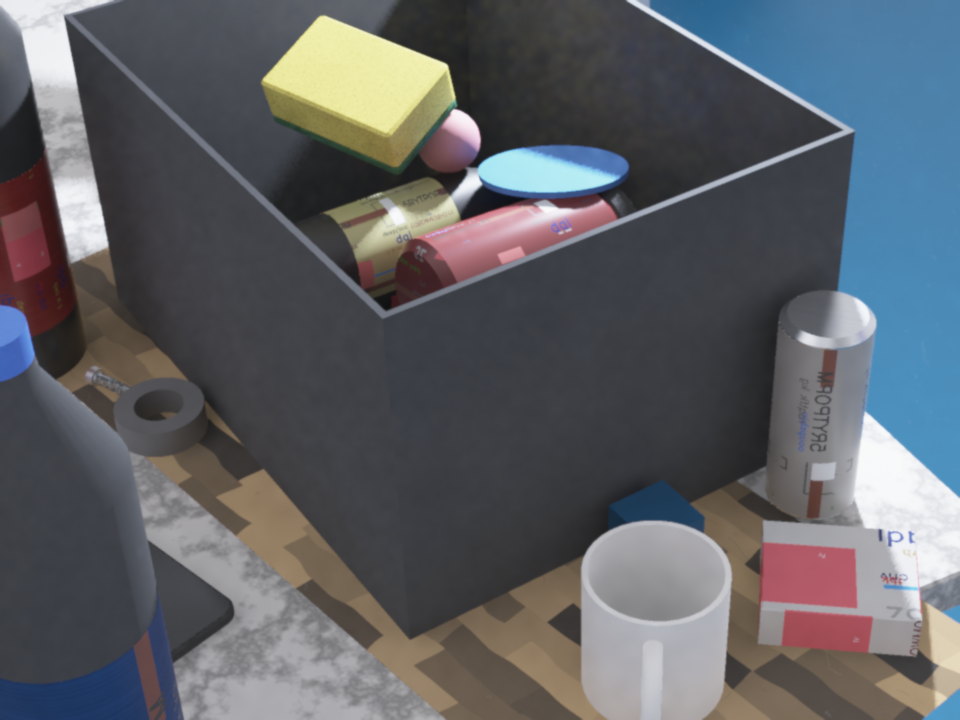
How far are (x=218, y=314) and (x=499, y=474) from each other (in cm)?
22.1

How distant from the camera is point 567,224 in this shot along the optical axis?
1.035 metres

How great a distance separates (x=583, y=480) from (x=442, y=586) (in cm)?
9.9

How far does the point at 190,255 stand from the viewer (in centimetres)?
106.7

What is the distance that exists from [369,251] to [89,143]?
22.8cm

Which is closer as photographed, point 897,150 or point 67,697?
point 67,697

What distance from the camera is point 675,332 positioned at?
3.178 ft

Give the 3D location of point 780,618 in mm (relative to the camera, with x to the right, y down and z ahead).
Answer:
(162, 139, 950)

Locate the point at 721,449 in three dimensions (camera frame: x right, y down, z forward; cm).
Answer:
(14.3, 5.3, 104.7)

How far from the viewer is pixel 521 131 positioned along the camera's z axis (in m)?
1.279

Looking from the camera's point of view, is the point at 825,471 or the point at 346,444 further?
the point at 825,471

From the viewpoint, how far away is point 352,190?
131.0 centimetres

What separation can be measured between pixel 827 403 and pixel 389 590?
0.265m

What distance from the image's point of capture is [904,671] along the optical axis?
94.5 cm

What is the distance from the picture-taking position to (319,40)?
1.100 m

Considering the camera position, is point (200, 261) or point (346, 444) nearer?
point (346, 444)

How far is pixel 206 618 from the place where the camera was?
3.229 ft
